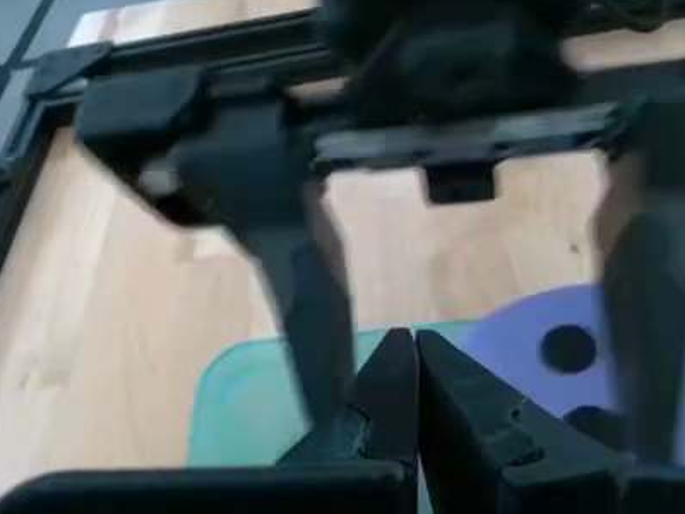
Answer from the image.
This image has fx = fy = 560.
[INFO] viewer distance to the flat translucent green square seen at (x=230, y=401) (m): 0.186
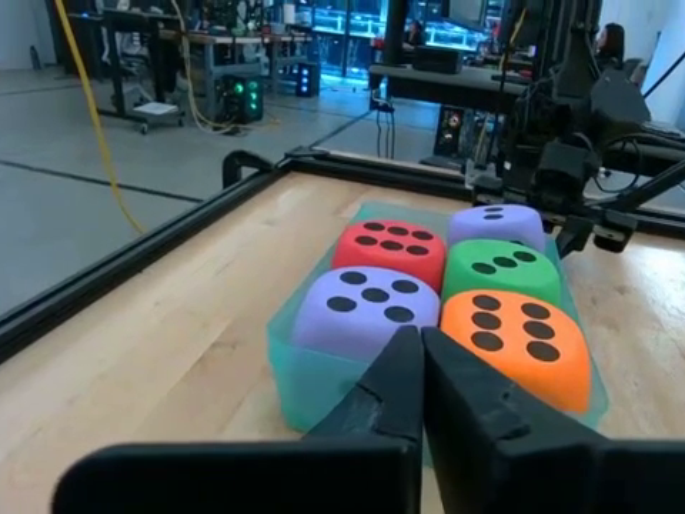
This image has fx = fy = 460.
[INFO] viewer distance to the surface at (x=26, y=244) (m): 2.178
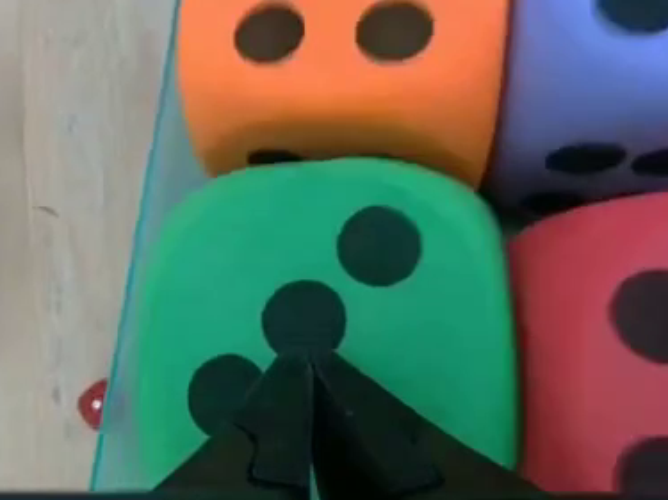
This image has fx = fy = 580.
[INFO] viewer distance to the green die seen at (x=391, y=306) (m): 0.114
